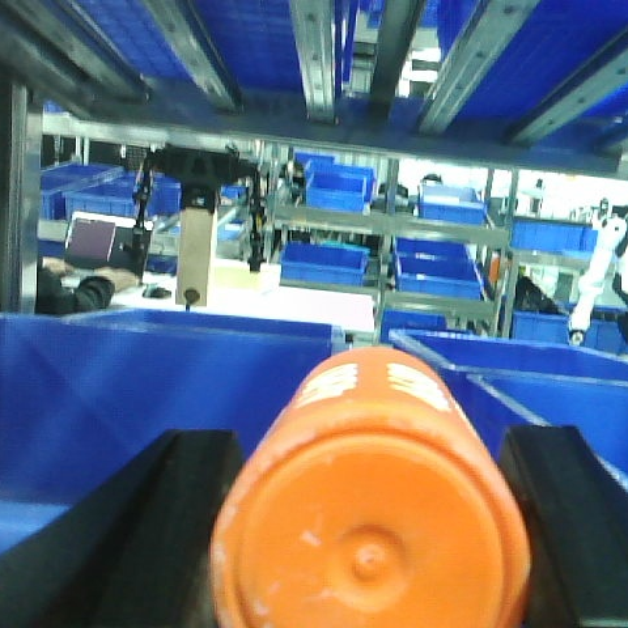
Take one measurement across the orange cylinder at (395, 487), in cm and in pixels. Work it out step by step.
Real size ≈ 3.8 cm
Edge pixels: (232, 487), (508, 487)
Size in the image = 508 - 232 = 276 px
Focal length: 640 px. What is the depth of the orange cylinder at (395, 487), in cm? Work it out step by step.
Depth = focal length * real size / size in the image = 640 * 3.8 / 276 = 8.8 cm
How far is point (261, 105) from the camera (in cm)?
97.0
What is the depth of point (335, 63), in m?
0.868
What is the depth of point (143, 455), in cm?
11.3
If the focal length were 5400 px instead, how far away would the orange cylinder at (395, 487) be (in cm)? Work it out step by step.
Depth = focal length * real size / size in the image = 5400 * 3.8 / 276 = 74.3 cm
